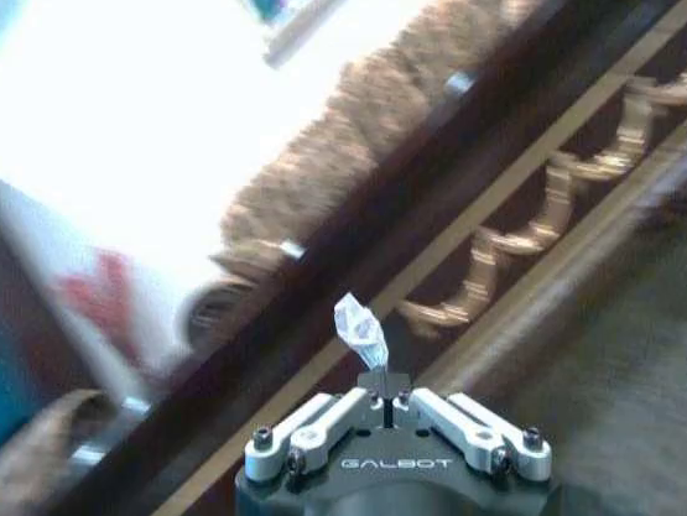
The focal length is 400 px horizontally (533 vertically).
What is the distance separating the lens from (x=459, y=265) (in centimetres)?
43.6

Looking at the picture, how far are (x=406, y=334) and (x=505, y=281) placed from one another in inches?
4.75

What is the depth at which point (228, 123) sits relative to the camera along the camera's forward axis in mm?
2257

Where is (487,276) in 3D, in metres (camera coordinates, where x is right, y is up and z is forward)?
(0.161, -0.015, 0.440)

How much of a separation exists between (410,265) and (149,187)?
211.8cm

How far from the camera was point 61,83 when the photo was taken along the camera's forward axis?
214.1cm

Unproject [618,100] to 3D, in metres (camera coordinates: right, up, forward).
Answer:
(0.304, 0.130, 0.423)

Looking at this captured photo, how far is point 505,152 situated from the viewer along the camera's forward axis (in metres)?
0.421

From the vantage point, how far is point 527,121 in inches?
16.47

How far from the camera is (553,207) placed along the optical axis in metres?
0.435

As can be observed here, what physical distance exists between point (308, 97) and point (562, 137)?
77.70 inches

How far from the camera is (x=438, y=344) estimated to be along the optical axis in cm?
44.7

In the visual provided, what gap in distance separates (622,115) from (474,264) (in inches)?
8.10

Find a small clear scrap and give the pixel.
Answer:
(362, 326)

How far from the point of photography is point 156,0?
2080mm
